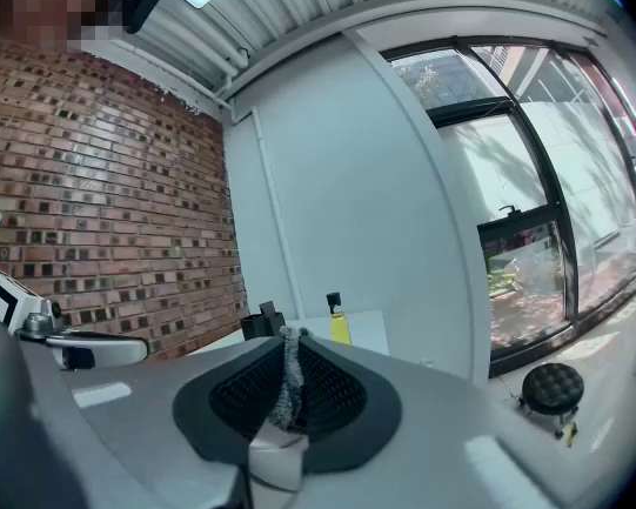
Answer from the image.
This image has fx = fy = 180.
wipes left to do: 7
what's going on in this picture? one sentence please a gripper's black ridged jaws are holding a fuzzy grey strip in a room with a brick wall, a pale wall and big black-framed windows.
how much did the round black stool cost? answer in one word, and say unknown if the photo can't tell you unknown
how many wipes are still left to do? 7 wipes left
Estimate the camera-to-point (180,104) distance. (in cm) 79.8 cm
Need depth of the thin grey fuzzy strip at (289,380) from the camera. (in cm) 9.4 cm
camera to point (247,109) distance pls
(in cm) 110.9 cm
